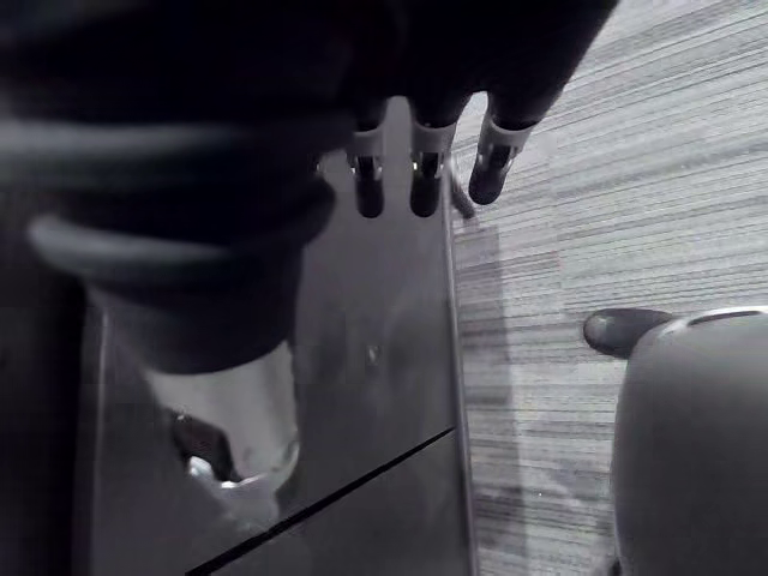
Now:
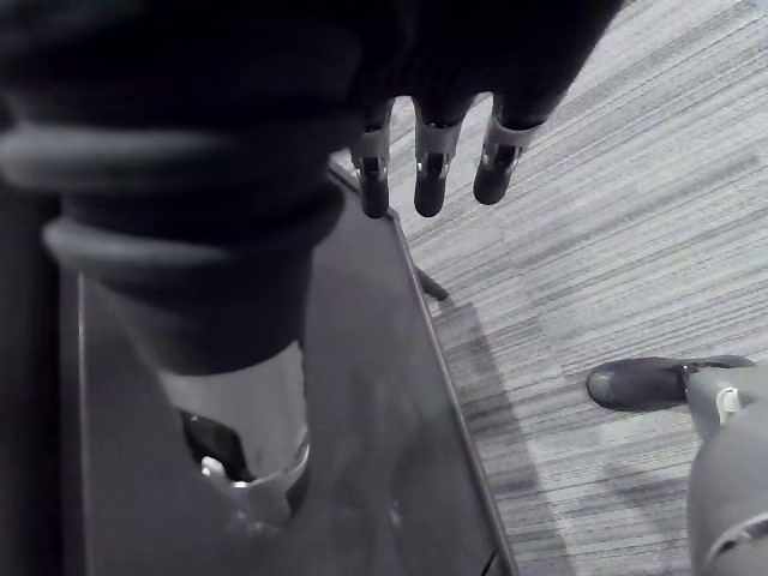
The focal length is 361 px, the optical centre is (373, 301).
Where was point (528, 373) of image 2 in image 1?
[531, 304]
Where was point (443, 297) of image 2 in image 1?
[470, 215]
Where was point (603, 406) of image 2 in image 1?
[592, 347]
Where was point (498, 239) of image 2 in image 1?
[542, 164]
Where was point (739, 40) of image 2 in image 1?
out of view
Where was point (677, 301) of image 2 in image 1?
[703, 262]
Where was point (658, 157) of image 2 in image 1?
[739, 106]
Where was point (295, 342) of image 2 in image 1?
on the gripper
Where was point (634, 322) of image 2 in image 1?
[652, 274]
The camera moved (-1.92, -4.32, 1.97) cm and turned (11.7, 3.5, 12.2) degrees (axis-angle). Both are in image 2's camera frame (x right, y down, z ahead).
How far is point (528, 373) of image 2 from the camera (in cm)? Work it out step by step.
In image 1: (531, 304)
Lens distortion: small
Corrected for the turn = (531, 304) rotated by (-11.7, -3.5, -12.2) degrees = (512, 346)
Parallax in y = 346 - 373 = -27 px
Pixels from centre = 346 - 301 = 45 px
Depth = (focal length × move down - pixels from centre × move ahead) / parallax = (361 × (-4.32) - 45 × 1.97) / (-27) = (-1559.52 - 88.65) / (-27) = -1648.17 / (-27) = 61.0 cm
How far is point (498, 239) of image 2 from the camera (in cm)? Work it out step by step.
In image 1: (542, 164)
Lens distortion: small
Corrected for the turn = (542, 164) rotated by (-11.7, -3.5, -12.2) degrees = (484, 218)
Parallax in y = 218 - 239 = -21 px
Pixels from centre = 218 - 301 = -83 px
Depth = (focal length × move down - pixels from centre × move ahead) / parallax = (361 × (-4.32) - (-83) × 1.97) / (-21) = (-1559.52 - (-163.51)) / (-21) = -1396.01 / (-21) = 66.5 cm
